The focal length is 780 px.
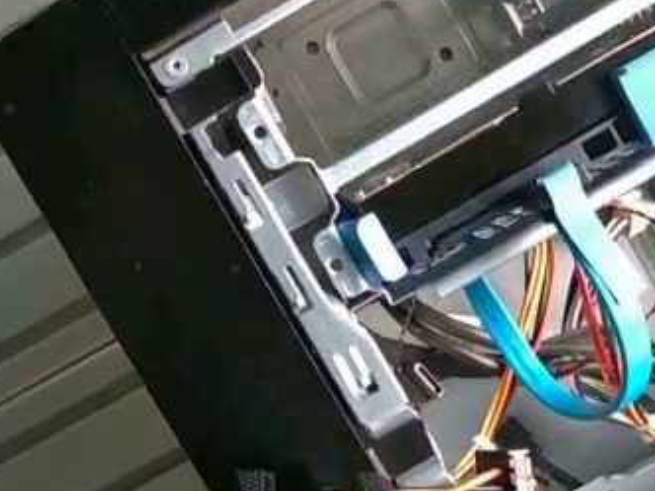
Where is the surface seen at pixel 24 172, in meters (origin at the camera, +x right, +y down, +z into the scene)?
(-0.066, -0.016, 0.165)

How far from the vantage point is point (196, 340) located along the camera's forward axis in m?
0.17

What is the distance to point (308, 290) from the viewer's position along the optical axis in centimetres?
17.6

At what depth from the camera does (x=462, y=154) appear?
190 mm

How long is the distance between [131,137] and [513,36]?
0.22 meters

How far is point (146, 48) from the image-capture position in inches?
6.45

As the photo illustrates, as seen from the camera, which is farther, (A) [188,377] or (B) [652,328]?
(B) [652,328]

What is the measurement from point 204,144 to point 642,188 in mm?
235

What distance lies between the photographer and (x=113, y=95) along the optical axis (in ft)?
0.54

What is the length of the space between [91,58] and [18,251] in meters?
0.20

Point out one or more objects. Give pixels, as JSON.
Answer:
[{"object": "blue data cable", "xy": [563, 397]}]

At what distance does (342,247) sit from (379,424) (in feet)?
0.14

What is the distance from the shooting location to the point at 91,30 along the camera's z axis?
162mm

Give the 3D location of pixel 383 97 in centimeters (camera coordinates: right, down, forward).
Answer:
(2.4, -6.4, 33.8)

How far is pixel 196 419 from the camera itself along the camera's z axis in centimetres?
17.3

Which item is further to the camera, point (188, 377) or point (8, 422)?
point (8, 422)

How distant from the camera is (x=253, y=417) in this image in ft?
0.57

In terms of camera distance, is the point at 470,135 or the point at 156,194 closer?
the point at 156,194
